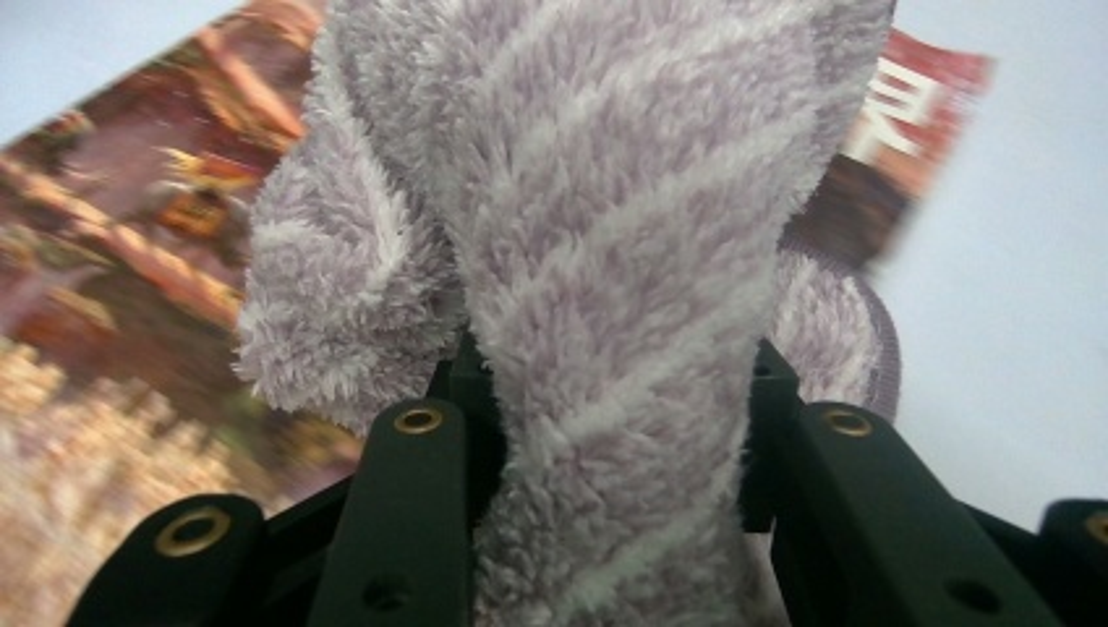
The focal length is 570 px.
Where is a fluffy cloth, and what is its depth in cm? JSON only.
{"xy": [615, 262], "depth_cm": 6.2}
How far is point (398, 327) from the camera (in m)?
0.080
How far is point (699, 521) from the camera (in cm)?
6.5
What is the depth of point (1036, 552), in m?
0.060
